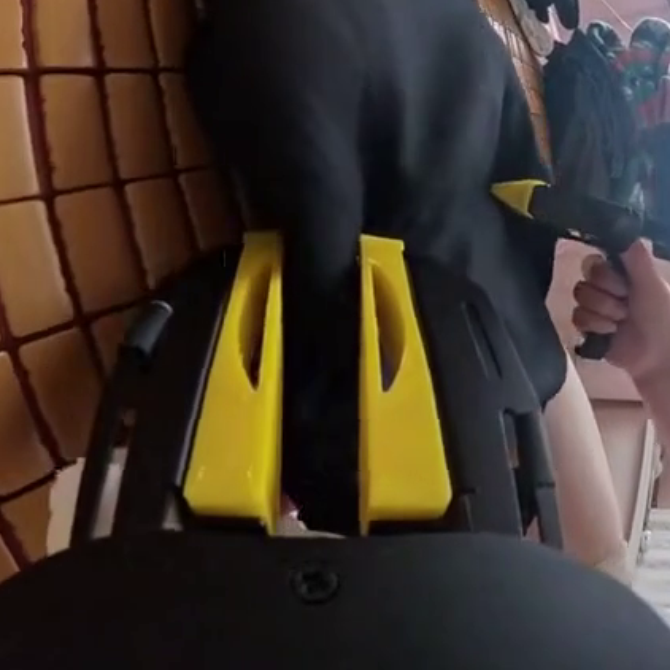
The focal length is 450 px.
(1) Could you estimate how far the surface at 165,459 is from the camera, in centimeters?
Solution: Approximately 7 centimeters.
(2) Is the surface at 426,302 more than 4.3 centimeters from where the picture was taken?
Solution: Yes.
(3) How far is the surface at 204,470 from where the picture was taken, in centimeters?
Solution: Approximately 7 centimeters.
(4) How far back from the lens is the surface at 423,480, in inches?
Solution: Approximately 3 inches.
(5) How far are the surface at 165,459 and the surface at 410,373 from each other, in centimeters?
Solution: Approximately 5 centimeters.
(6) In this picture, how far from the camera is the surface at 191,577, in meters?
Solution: Approximately 0.05 meters.
